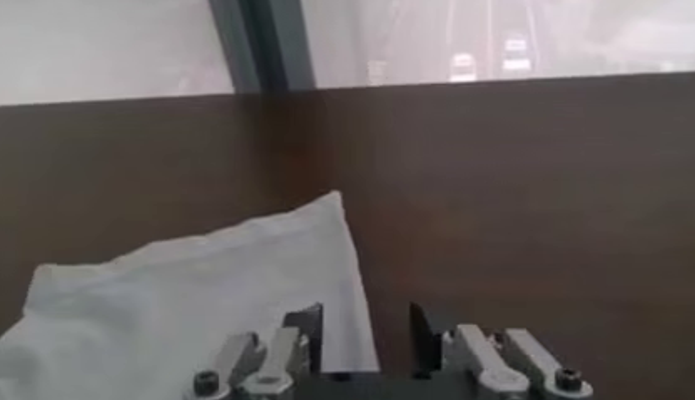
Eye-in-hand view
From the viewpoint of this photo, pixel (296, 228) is 0.310 meters away.
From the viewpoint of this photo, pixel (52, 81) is 0.679 meters away.
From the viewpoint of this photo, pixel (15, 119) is 0.506 meters away.
